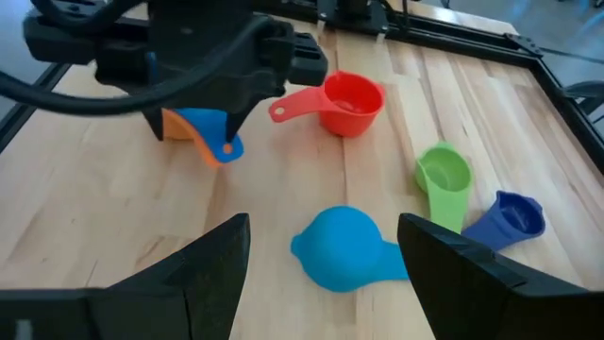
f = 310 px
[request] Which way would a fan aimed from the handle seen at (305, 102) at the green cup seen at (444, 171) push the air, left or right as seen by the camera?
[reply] right
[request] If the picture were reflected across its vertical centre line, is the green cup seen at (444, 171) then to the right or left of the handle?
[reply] left
